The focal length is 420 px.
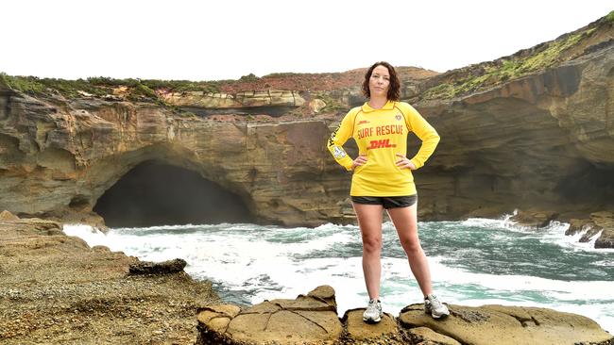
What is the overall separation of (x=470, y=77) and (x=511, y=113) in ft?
12.9

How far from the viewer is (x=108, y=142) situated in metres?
20.8

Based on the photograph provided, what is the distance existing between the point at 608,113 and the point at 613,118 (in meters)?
0.22

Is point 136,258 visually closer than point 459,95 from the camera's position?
Yes

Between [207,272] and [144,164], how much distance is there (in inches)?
637

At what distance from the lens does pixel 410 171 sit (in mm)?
3633

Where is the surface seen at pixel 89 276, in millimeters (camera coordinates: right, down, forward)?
(-3613, 1732, 7047)

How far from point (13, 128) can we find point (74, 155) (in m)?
2.59

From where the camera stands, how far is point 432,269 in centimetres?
1049

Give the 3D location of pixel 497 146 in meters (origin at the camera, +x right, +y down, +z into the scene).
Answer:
(9.04, -1.23, 20.16)

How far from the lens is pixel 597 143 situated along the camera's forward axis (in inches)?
613

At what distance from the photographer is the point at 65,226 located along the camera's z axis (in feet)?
63.6

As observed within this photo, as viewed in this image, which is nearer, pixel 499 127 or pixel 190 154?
pixel 499 127

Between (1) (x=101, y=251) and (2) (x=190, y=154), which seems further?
(2) (x=190, y=154)

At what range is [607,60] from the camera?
1354cm

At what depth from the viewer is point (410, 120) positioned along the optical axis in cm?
371

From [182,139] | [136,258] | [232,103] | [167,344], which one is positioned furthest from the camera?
[232,103]

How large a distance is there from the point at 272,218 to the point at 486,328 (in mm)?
19862

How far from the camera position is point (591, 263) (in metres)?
10.8

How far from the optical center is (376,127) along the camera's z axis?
3613 mm

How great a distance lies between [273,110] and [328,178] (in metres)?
7.41

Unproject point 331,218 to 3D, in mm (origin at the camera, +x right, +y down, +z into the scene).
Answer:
(1255, 2387, 22125)

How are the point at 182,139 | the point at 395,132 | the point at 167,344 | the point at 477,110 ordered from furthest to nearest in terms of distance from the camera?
the point at 182,139
the point at 477,110
the point at 167,344
the point at 395,132
